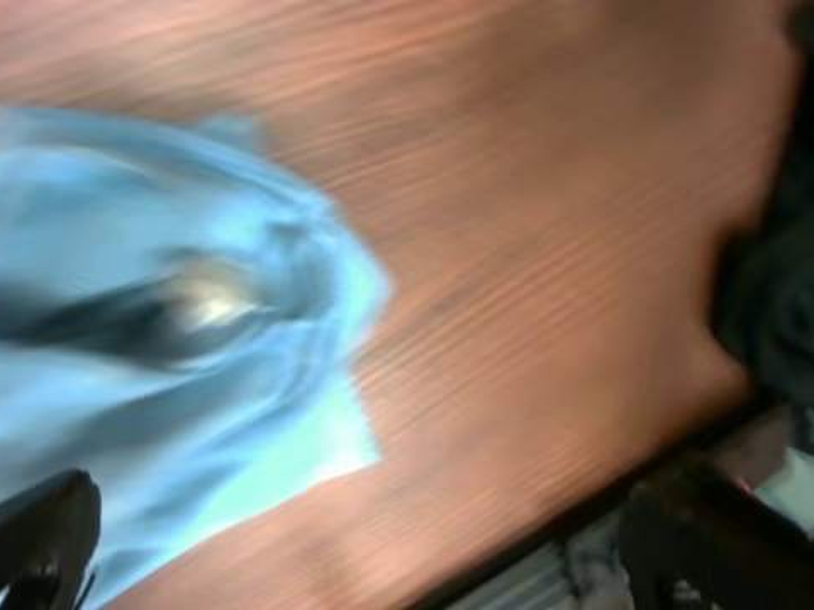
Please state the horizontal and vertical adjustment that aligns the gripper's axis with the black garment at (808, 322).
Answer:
Move the gripper 31.2 cm to the right and 10.7 cm down.
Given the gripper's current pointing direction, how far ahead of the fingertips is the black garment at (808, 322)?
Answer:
Around 26.8 cm forward.
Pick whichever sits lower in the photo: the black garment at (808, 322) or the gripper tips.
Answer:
The gripper tips are lower in the photo.
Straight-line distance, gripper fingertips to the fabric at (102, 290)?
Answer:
My estimate: 17.4 cm.
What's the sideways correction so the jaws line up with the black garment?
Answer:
Probably 31.2 cm to the right.
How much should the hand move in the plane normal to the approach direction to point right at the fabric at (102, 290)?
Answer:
The alignment correction needed for the fabric at (102, 290) in the gripper's frame is 10.7 cm to the left and 2.2 cm down.
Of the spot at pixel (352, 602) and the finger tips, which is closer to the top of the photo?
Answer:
The finger tips are closer to the top edge than the spot at pixel (352, 602).
